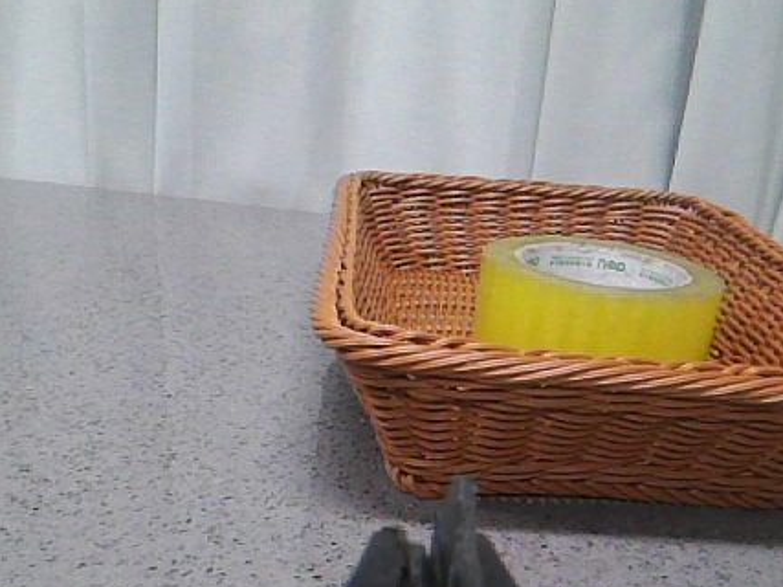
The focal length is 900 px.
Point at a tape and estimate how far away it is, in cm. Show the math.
Pixel: (556, 294)
Edge pixels: (480, 286), (717, 307)
Span in the image = sqrt((717 - 480)**2 + (307 - 286)**2) = 238 px
Real span ~ 10.4 cm
Distance = focal length * real span / span in the image = 900 * 10.4 / 238 = 39.3 cm
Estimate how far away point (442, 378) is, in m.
0.281
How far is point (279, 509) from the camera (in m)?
0.311
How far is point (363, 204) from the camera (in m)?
0.556
